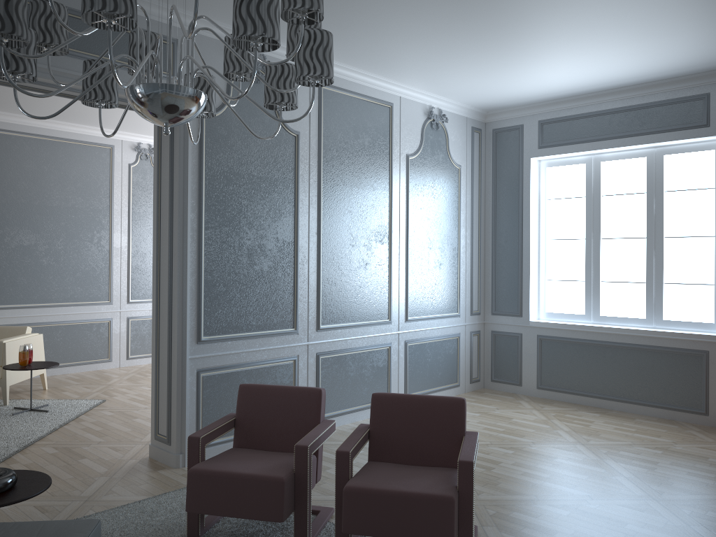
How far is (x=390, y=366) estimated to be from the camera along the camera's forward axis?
5145 mm

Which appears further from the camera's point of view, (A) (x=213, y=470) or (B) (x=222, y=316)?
(B) (x=222, y=316)

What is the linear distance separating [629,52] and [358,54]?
6.28 feet

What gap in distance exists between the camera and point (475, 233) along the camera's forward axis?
6.09m

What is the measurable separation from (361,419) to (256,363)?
1171 millimetres

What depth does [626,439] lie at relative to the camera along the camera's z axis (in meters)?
4.44

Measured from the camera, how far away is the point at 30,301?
21.4 feet

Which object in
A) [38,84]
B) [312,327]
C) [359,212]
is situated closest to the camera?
[38,84]

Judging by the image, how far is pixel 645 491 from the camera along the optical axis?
11.2 ft

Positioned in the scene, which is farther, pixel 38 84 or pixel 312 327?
pixel 312 327

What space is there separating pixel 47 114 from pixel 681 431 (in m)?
6.49

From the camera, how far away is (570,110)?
561cm

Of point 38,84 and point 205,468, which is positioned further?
point 38,84

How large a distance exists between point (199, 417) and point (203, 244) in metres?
1.07

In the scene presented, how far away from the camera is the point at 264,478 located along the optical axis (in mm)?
2582

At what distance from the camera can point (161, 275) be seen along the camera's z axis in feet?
12.7

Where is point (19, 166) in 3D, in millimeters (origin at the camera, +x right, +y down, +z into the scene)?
(-3528, -947, 6456)

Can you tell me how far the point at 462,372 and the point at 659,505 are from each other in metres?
2.77

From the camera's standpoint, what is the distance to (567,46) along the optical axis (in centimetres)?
425

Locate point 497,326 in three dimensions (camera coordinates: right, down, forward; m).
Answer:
(1.37, 0.68, 6.11)

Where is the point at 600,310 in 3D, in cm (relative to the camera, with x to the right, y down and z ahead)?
(218, 48, 557)

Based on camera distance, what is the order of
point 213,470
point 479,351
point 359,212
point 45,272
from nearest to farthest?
point 213,470
point 359,212
point 479,351
point 45,272

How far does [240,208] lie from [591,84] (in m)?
3.12
